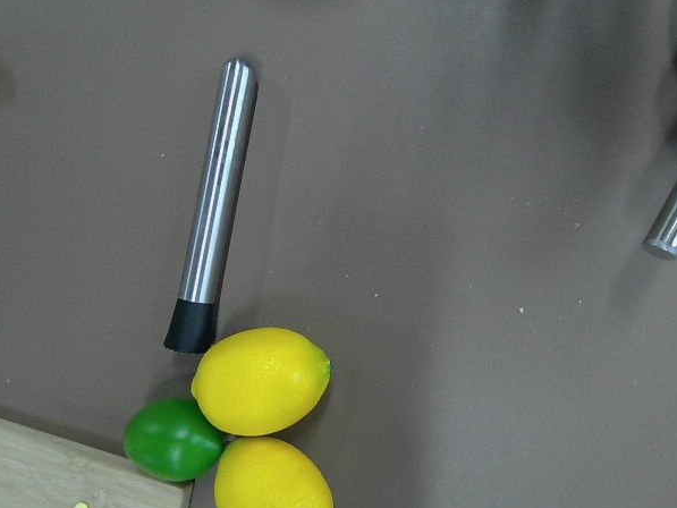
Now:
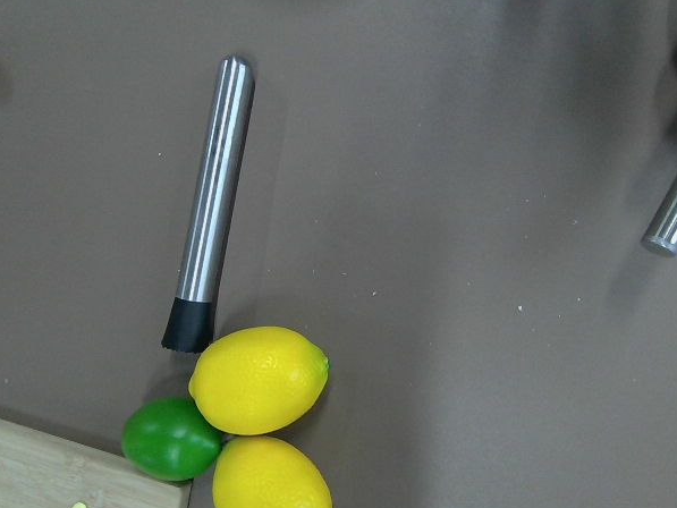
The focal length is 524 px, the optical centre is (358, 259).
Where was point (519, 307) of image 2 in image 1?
[521, 309]
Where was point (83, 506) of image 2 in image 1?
[84, 506]
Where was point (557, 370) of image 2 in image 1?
[558, 372]
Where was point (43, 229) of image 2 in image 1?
[46, 230]
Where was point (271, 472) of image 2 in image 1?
[273, 473]
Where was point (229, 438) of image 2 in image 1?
[231, 439]
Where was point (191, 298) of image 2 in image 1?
[193, 299]
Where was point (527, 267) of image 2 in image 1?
[529, 269]
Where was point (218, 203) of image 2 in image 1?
[220, 204]
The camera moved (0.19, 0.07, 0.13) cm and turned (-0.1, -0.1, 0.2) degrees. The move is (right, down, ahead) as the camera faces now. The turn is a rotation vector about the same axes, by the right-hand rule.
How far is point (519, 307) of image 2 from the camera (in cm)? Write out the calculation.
Same point in image 1: (521, 309)
Lens distortion: small
Corrected for the turn = (521, 309) rotated by (0.1, 0.1, -0.2) degrees = (522, 308)
Disparity in x = 522 - 519 = 3 px, too small to triangulate
Depth ≈ 34.6 cm
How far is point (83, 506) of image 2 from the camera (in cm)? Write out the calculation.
Same point in image 1: (84, 506)
Lens distortion: small
Corrected for the turn = (84, 506) rotated by (0.1, 0.1, -0.2) degrees = (86, 506)
Disparity in x = 86 - 83 = 3 px, too small to triangulate
Depth ≈ 38.4 cm
